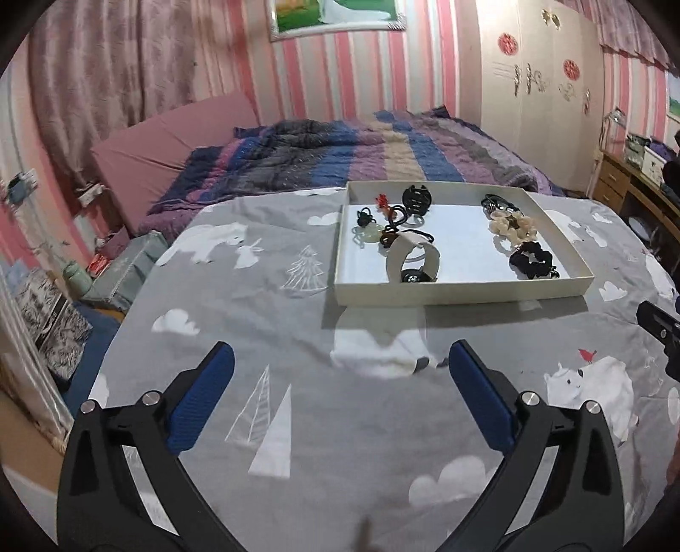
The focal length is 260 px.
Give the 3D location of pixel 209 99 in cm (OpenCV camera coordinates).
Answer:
(-111.1, -147.6, 169.3)

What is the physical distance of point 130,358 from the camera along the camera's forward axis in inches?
9.66

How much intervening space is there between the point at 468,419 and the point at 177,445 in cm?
21.6

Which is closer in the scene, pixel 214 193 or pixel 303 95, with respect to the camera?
pixel 214 193

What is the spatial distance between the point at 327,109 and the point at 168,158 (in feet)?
5.806

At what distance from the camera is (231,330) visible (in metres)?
0.273

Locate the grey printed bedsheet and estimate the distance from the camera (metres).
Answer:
(264, 323), 0.279 metres

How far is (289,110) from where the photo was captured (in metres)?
2.432

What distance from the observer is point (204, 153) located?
1.387m

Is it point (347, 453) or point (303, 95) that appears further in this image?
point (303, 95)

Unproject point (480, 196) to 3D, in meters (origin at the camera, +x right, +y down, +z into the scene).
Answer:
(0.259, -0.137, 0.421)

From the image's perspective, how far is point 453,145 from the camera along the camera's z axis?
52.94 inches

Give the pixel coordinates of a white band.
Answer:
(412, 259)

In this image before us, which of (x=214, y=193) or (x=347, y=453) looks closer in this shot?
(x=347, y=453)

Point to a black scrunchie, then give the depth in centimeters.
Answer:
(531, 259), 30.3 centimeters

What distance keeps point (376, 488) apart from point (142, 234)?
4.953 feet

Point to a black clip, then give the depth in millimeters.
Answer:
(417,198), 392 millimeters

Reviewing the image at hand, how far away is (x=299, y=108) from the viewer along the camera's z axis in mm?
2418

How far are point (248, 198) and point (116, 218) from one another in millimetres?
1147

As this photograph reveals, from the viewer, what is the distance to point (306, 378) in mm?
228

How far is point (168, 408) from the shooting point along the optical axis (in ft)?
0.198
